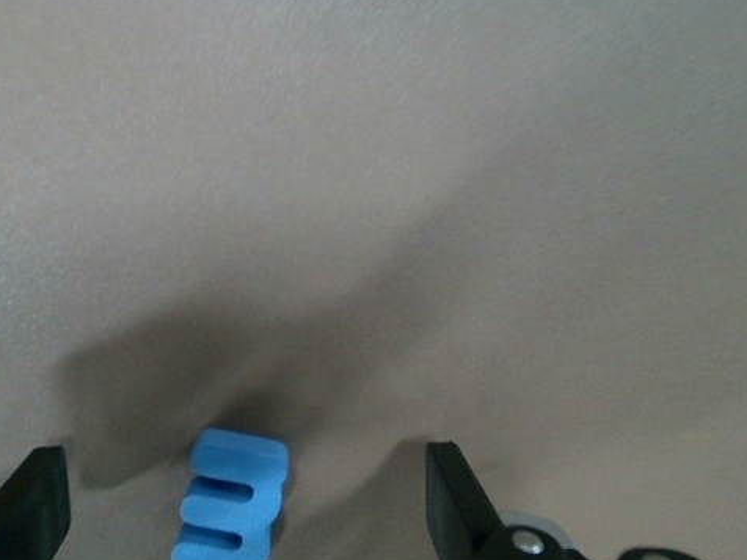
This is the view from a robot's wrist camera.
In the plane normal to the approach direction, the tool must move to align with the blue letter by 0.2 centimeters to the left and 0.6 centimeters down.
